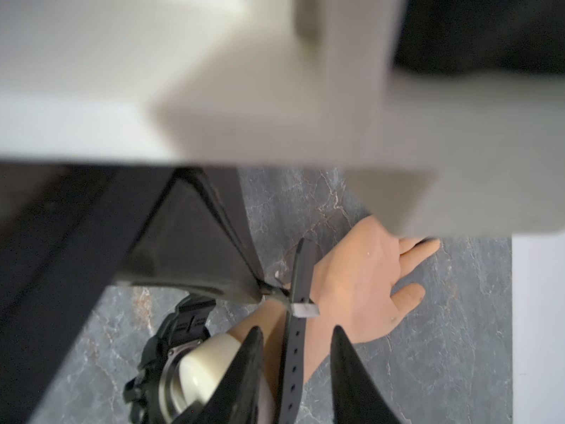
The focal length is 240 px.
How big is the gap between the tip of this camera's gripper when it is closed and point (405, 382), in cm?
22.7

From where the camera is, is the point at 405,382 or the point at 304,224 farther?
the point at 405,382

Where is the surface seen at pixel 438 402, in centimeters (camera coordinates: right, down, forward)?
(17.5, 20.0, 26.2)

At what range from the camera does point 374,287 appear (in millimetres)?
191

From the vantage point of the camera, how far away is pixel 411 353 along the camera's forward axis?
0.247 metres

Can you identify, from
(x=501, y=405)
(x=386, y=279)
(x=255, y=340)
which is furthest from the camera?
(x=501, y=405)

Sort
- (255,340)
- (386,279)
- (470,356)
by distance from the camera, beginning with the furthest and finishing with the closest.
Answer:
(470,356) → (386,279) → (255,340)

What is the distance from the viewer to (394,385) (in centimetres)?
24.2

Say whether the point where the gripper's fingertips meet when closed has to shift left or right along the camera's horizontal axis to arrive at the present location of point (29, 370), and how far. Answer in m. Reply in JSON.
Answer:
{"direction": "left", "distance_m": 0.037}

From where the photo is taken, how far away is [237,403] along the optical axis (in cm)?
6.2

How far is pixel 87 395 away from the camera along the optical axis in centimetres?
16.5

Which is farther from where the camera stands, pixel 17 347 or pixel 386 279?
pixel 386 279

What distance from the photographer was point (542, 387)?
280 millimetres

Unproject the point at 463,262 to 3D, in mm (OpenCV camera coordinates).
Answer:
(208, 54, 263)

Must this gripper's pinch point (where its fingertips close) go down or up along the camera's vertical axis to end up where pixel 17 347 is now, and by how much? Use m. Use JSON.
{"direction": "up", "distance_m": 0.033}

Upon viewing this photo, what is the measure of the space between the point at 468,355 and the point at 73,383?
0.377 m

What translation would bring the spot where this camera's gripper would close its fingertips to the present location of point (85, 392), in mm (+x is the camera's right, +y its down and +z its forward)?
(-134, 61, 68)

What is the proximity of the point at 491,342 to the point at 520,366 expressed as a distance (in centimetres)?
6.4

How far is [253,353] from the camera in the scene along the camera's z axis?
0.264 ft

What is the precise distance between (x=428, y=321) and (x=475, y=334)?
80 mm

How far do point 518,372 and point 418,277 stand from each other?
220 millimetres

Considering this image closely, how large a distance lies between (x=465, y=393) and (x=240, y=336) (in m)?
0.316

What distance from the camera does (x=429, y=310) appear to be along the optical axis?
9.91 inches

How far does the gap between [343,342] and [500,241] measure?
31.8 cm

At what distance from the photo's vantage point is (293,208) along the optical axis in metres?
0.200

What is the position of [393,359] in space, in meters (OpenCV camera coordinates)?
(0.114, 0.141, 0.240)

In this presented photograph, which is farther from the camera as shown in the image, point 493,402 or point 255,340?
point 493,402
